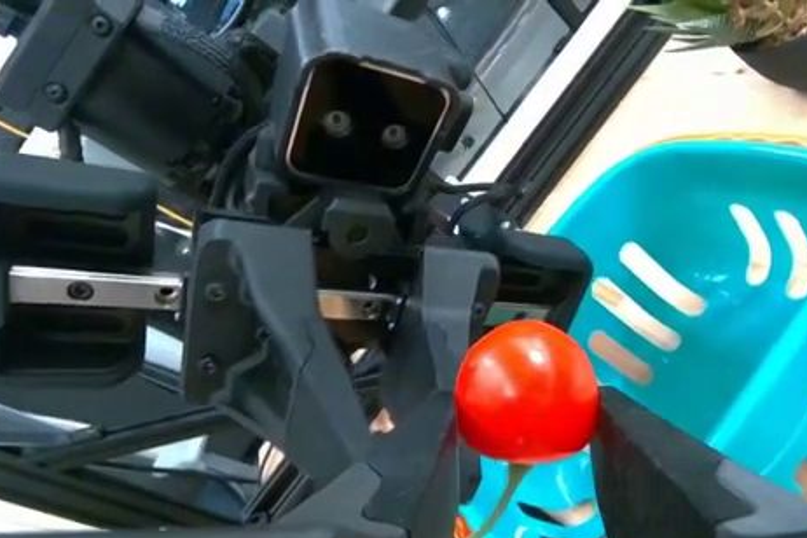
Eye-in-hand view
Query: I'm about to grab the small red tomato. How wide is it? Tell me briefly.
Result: Maybe 1.0 inches.
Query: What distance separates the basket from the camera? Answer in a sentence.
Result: The camera is 12.4 inches from the basket.
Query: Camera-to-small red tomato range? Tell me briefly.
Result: 3.6 inches from the camera.
